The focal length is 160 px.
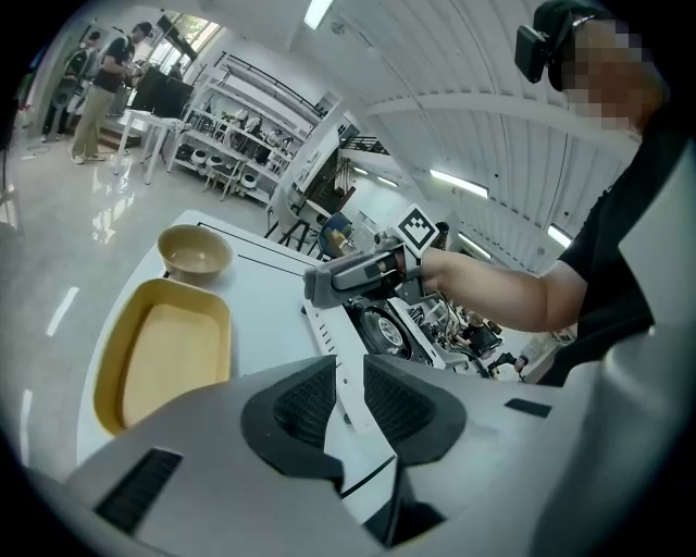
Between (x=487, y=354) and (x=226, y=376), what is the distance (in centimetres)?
499.5

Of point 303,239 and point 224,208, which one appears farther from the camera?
point 224,208

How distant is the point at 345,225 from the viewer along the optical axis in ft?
6.562

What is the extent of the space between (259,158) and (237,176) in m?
1.195

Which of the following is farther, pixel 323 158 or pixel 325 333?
pixel 323 158

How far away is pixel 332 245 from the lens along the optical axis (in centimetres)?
159.5

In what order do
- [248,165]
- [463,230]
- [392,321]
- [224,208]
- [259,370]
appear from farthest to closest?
1. [463,230]
2. [248,165]
3. [224,208]
4. [392,321]
5. [259,370]

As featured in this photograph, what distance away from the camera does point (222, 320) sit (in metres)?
0.182

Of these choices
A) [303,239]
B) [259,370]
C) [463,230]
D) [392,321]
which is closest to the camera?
[259,370]

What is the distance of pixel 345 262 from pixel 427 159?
4287mm

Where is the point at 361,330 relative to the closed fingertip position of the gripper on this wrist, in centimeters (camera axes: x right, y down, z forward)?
(1.4, 4.5, 17.8)

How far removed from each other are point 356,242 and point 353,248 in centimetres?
7.8

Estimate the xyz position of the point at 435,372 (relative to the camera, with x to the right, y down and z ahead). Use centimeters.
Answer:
(4.7, 5.3, 7.6)

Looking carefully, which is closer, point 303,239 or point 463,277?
point 463,277

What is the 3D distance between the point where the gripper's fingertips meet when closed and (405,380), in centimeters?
4.1

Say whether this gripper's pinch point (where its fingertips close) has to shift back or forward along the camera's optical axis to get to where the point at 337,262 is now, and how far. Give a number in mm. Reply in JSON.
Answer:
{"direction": "forward", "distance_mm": 156}

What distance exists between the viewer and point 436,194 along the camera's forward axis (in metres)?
4.251

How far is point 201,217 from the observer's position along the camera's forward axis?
12.35 inches

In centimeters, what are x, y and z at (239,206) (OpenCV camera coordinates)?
(-178.1, -113.6, 226.8)

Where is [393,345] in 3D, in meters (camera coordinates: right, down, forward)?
(0.089, 0.142, 0.314)

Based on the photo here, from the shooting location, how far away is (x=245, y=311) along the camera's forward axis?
0.800ft

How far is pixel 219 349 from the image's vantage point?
164 mm

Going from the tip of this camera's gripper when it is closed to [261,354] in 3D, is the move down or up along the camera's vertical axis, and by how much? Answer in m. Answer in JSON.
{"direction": "down", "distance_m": 0.061}

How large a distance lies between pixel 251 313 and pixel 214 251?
0.130 m

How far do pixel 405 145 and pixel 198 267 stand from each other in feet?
15.088

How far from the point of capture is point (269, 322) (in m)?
0.261

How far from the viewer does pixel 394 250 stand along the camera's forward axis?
0.813 feet
